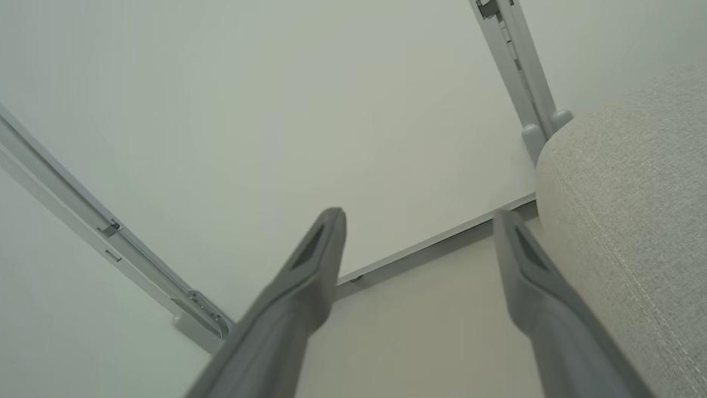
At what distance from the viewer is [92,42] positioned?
778 millimetres

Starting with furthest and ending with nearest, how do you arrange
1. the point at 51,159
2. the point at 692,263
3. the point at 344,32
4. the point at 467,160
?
the point at 51,159
the point at 467,160
the point at 344,32
the point at 692,263

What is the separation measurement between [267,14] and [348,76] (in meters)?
0.184

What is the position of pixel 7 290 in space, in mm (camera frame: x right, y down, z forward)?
(-609, 162, 717)

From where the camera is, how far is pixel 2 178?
781 millimetres

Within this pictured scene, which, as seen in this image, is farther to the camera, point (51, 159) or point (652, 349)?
point (51, 159)

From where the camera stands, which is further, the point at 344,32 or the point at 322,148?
the point at 322,148

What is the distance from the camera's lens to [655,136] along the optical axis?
1.045 ft

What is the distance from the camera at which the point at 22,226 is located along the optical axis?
778 millimetres

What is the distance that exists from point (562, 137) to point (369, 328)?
0.651 metres

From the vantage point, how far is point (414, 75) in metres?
0.721

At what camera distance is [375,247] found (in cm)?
94.6

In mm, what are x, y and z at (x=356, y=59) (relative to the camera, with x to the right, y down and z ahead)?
(6, -273, 724)

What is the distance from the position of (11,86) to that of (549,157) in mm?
1068

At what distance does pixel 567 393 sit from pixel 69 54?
100.7cm

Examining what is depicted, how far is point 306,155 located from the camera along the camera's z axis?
841 mm

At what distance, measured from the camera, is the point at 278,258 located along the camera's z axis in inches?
39.39

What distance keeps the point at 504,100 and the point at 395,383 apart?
609 mm

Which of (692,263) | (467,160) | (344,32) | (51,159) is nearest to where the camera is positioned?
(692,263)

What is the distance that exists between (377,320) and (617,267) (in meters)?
0.702

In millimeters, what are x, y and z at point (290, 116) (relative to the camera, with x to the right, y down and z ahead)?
(-131, -174, 802)

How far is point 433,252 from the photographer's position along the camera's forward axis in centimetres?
99.1
